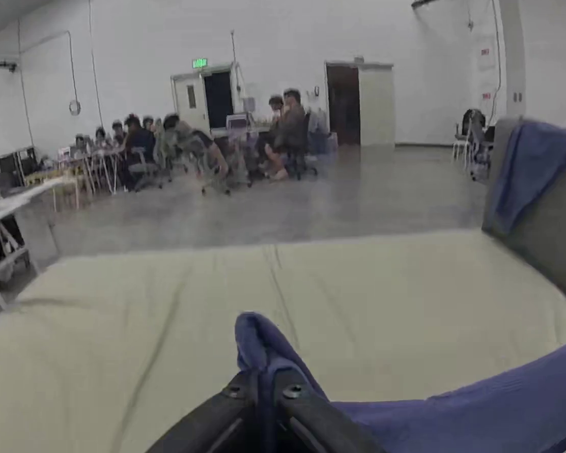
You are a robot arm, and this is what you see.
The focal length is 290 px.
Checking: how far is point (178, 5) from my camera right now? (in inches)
204.4 in
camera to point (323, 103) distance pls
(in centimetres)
641.2 cm
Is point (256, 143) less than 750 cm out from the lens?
yep
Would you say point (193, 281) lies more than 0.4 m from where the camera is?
yep
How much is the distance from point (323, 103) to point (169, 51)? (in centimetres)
380.6 cm
